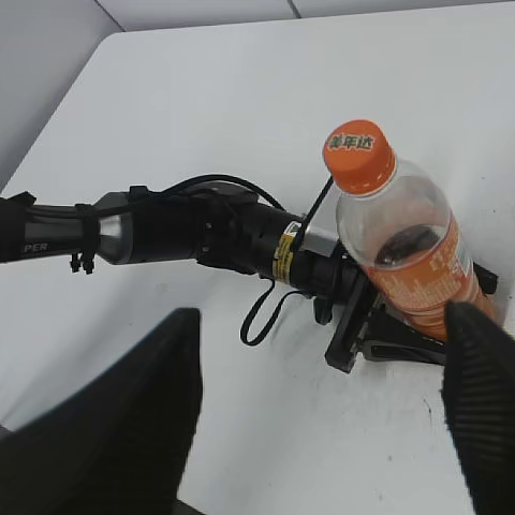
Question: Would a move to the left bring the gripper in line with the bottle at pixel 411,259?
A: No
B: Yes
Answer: A

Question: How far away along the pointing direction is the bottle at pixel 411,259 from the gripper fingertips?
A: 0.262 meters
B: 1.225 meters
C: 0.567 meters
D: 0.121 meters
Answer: D

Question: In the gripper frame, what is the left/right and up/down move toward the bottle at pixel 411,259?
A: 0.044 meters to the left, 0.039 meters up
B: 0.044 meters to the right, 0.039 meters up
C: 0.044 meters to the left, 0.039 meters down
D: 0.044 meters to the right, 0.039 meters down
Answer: D

